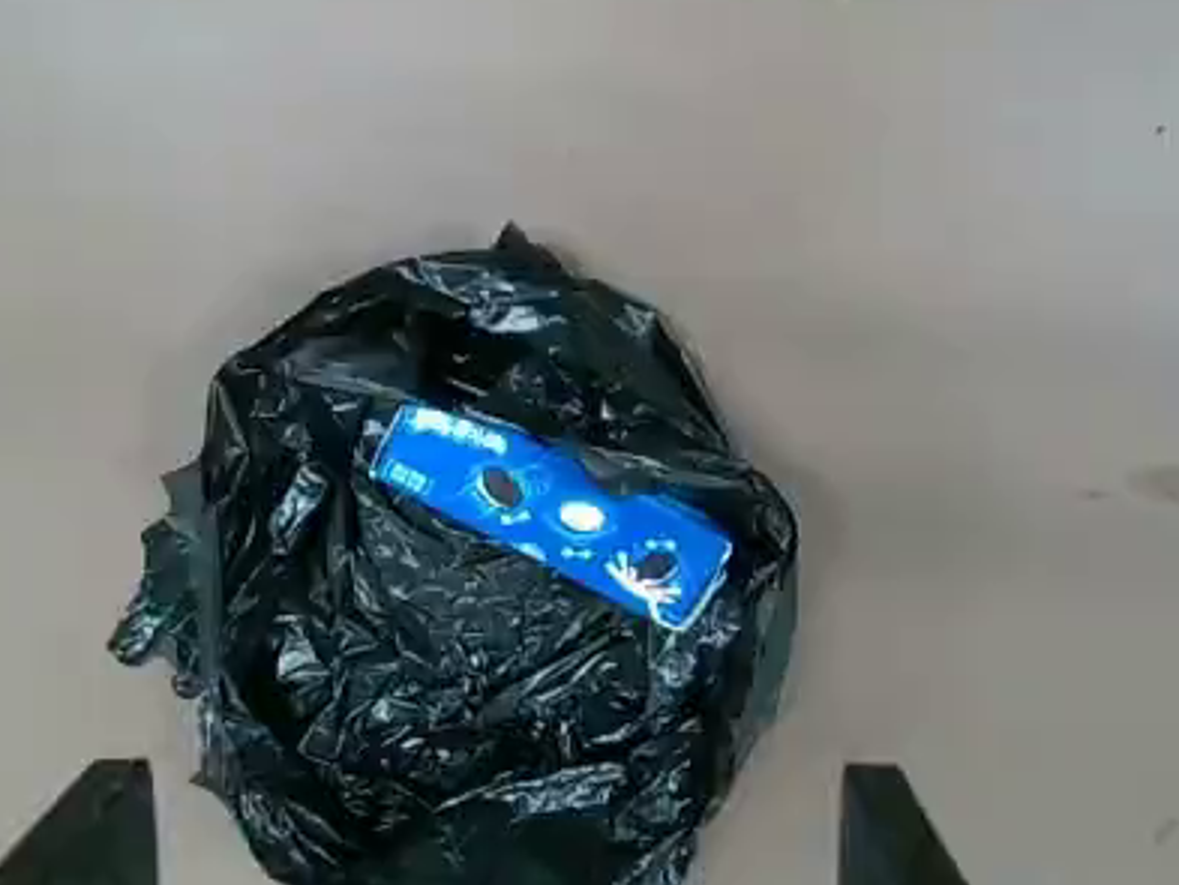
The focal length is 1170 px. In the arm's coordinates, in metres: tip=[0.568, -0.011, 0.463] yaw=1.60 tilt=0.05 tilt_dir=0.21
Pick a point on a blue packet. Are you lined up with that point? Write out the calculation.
Blue packet: pixel (643, 550)
Where the gripper would land: (554, 371)
Gap right in the image ≈ 0.042 m
Gap up in the image ≈ -0.092 m
Image right, in the arm's axes = (cos(yaw), sin(yaw)) = (cos(1.60), sin(1.60)) = (-0.029, 1.000)
Image up, in the arm's axes = (-sin(yaw), cos(yaw)) = (-1.000, -0.029)
Move = gap right × image right + gap up × image up = 0.042 × (-0.029, 1.000) + (-0.092) × (-1.000, -0.029) = (0.091, 0.045) m
Goal = tip + move = (0.568, -0.011) + (0.091, 0.045) = (0.659, 0.034) m
Distance to move = √(0.091² + 0.045²) = 0.102 m
Lined up (within 0.02 m)? 0.102 ≥ 0.02, so no
